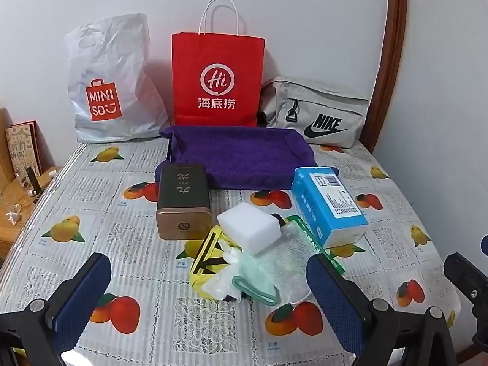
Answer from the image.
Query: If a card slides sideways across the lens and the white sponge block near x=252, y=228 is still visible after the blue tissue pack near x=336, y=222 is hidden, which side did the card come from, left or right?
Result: Right.
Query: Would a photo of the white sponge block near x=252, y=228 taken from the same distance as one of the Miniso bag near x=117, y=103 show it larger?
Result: No.
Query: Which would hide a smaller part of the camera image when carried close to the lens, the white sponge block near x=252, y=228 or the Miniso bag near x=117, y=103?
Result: The white sponge block.
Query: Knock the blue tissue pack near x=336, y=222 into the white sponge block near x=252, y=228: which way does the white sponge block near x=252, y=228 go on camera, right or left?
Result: Left.
